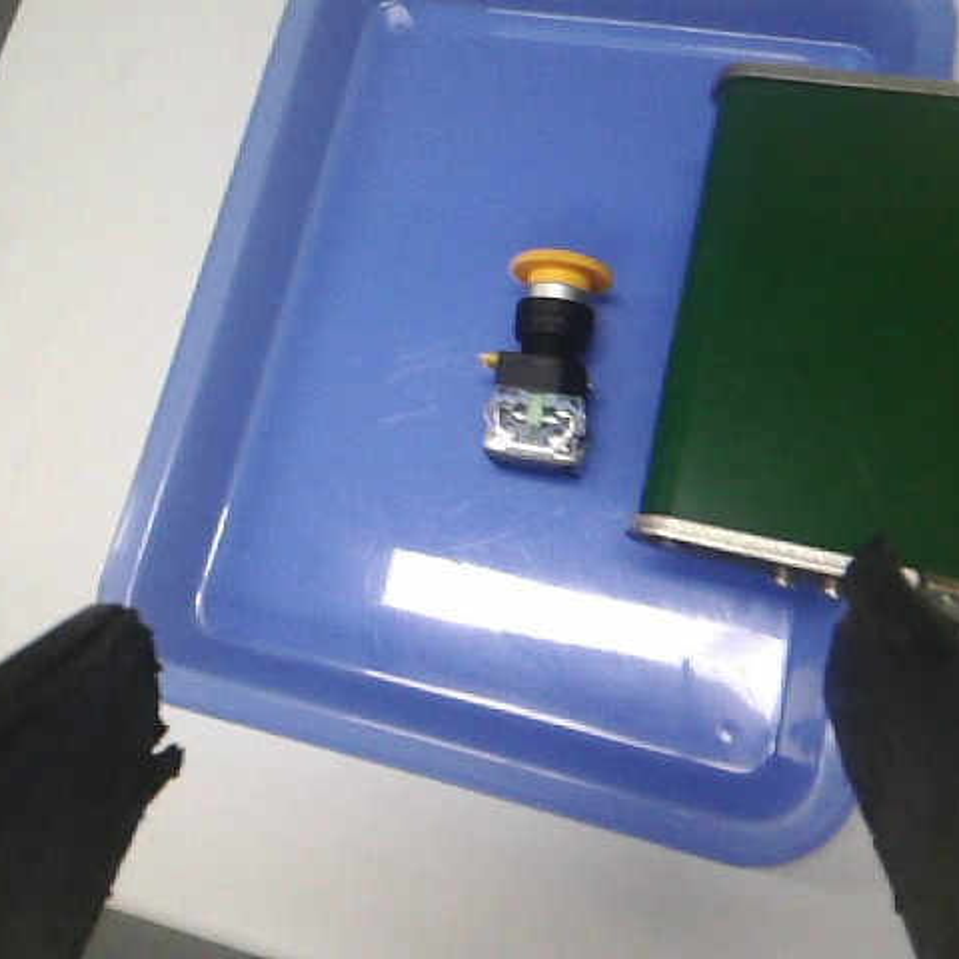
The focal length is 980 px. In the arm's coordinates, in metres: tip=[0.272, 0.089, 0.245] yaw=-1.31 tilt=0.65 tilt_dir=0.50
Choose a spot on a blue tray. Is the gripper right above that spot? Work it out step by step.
Blue tray: at (358, 588)
Where the gripper would land: (583, 717)
Error right in the picture ~ -0.083 m
Error up in the picture ~ 0.043 m
Picture right, in the arm's axes = (cos(yaw), sin(yaw)) = (cos(-1.31), sin(-1.31)) = (0.258, -0.966)
Picture up, in the arm's axes = (-sin(yaw), cos(yaw)) = (0.966, 0.258)
Move = error right * picture right + error up * picture up = -0.083 * (0.258, -0.966) + 0.043 * (0.966, 0.258) = (0.020, 0.091) m
New position = tip + move = (0.272, 0.089) + (0.020, 0.091) = (0.292, 0.180) m
Distance to move = sqrt(0.020**2 + 0.091**2) = 0.093 m
Lined up (within 0.02 m)? 0.093 >= 0.02, so no
